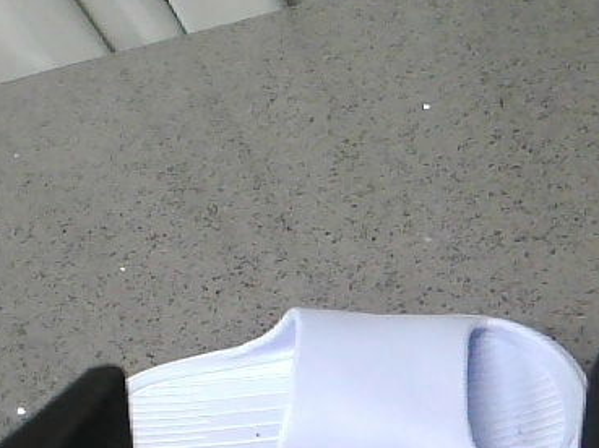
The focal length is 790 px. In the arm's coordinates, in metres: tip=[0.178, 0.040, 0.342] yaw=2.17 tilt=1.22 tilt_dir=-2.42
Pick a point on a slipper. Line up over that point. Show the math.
Slipper: pixel (344, 426)
Spot straight below the gripper: below the picture
Offset right in the picture ~ -0.064 m
Offset up in the picture ~ 0.113 m
Picture right, in the arm's axes = (cos(yaw), sin(yaw)) = (cos(2.17), sin(2.17)) = (-0.564, 0.826)
Picture up, in the arm's axes = (-sin(yaw), cos(yaw)) = (-0.826, -0.564)
Move = offset right * picture right + offset up * picture up = -0.064 * (-0.564, 0.826) + 0.113 * (-0.826, -0.564) = (-0.057, -0.117) m
Target = tip + move = (0.178, 0.040) + (-0.057, -0.117) = (0.121, -0.077) m
Length of the move = sqrt((-0.057)**2 + (-0.117)**2) = 0.130 m
Lined up before the move (within 0.02 m)? 0.130 >= 0.02, so no
